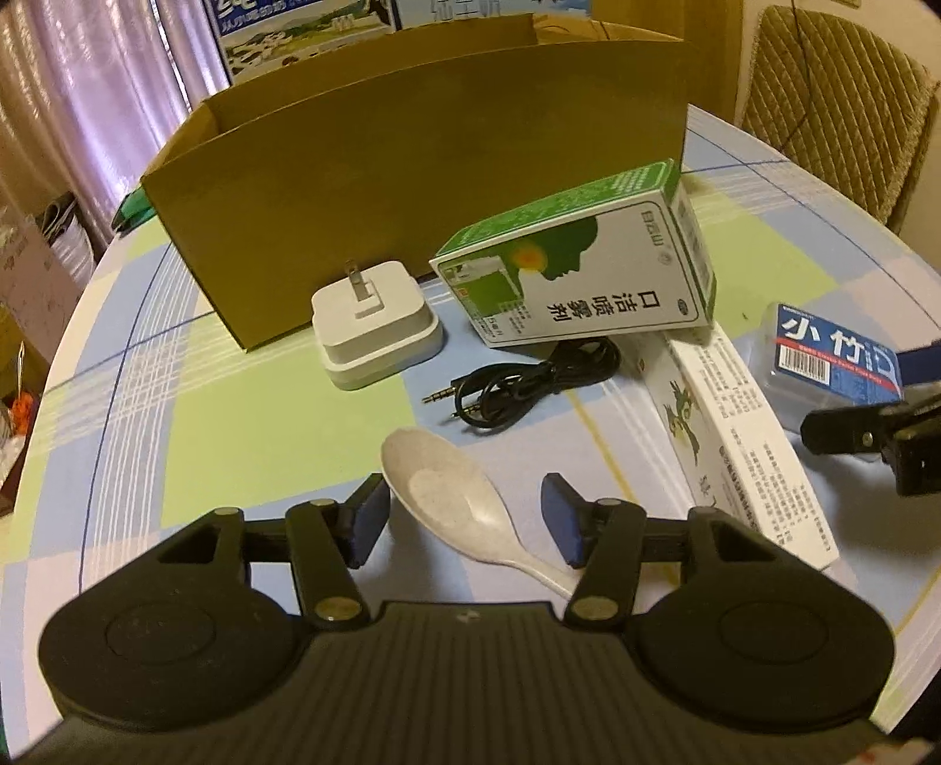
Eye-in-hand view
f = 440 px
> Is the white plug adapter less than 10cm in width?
yes
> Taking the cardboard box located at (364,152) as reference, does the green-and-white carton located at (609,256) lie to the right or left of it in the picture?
right
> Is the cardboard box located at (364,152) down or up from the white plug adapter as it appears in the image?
up
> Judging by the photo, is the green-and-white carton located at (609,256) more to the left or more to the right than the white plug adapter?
right
